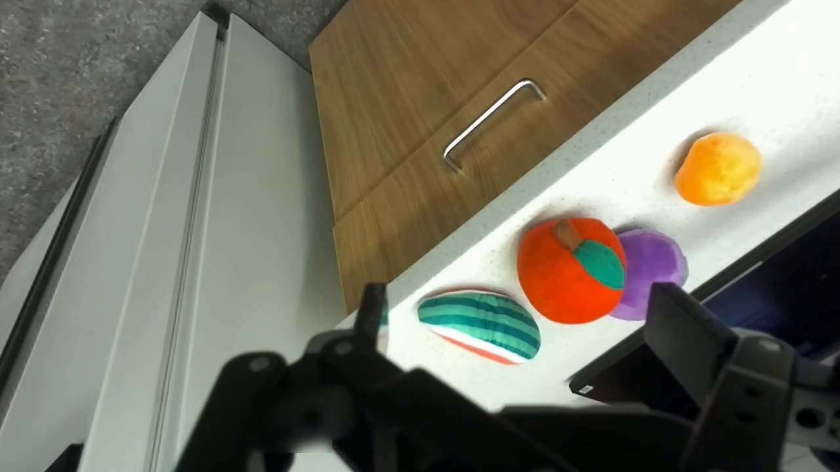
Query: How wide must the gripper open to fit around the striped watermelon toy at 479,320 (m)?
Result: ~0.05 meters
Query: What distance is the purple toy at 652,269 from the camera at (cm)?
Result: ~37 centimeters
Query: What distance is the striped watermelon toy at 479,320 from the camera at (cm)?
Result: ~38 centimeters
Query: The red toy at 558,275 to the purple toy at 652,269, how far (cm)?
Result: ~8 centimeters
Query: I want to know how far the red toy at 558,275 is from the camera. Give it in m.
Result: ~0.34 meters
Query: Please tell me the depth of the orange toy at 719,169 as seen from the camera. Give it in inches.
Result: ~13 inches
